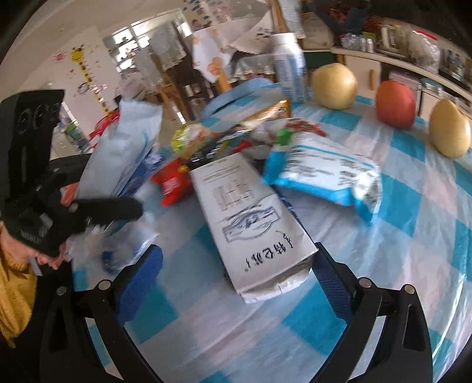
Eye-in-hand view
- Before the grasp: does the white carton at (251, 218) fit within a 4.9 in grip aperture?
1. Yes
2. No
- 1
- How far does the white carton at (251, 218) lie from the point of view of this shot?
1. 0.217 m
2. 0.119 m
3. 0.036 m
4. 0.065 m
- 2
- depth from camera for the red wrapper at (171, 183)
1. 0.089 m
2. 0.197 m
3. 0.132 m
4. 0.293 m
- 2
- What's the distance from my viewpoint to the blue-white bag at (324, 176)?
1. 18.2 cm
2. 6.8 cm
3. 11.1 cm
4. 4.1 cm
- 3
